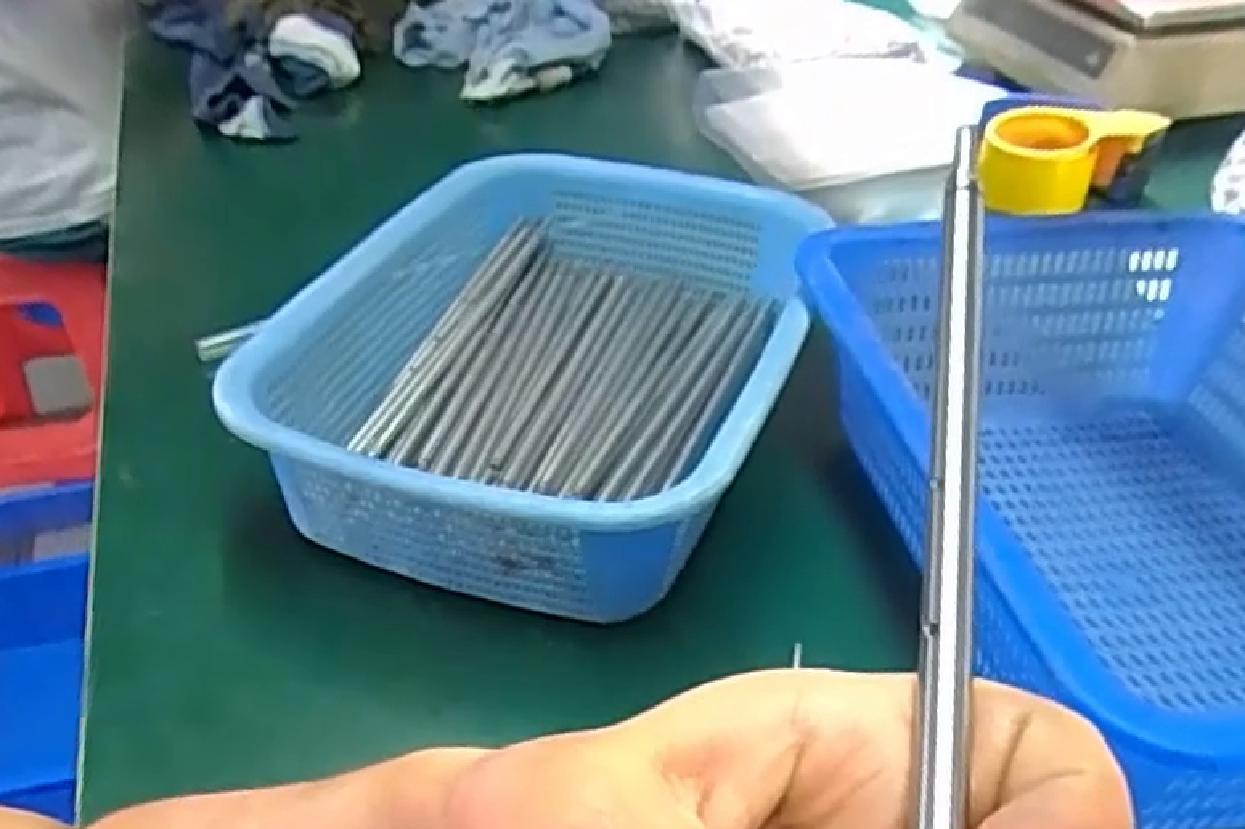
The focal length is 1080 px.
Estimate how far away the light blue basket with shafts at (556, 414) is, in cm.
58.5
